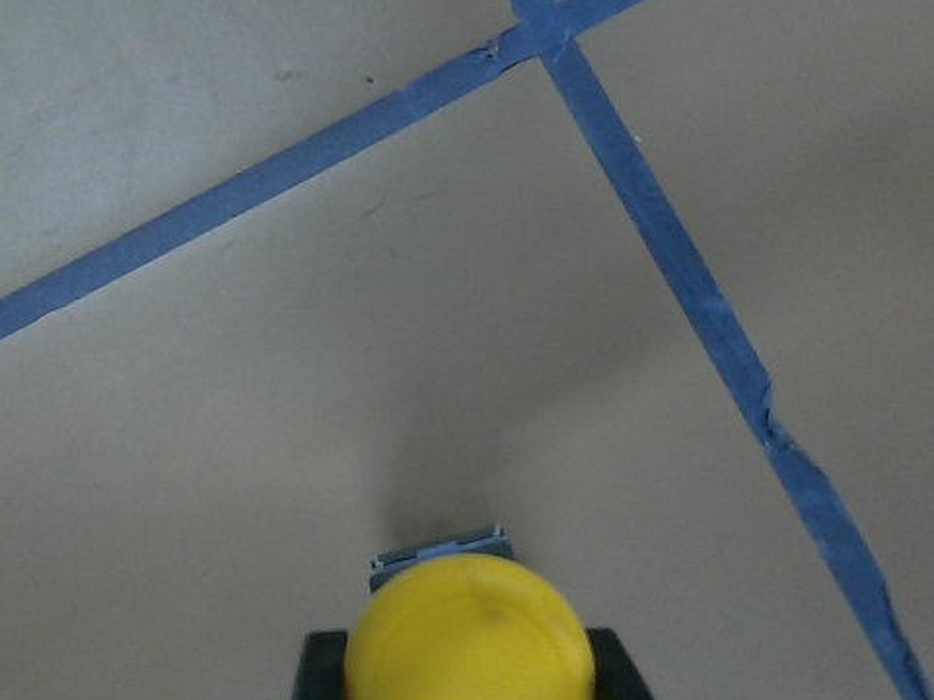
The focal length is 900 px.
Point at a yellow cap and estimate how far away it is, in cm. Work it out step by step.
Pixel: (469, 654)
Edges: (347, 691), (592, 691)
Apparent span = 592 - 347 = 245 px
True span ≈ 3.8 cm
Distance = focal length · true span / apparent span = 900 · 3.8 / 245 = 14.0 cm
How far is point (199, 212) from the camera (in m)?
0.241
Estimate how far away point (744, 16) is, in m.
0.226
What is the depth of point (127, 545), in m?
0.236
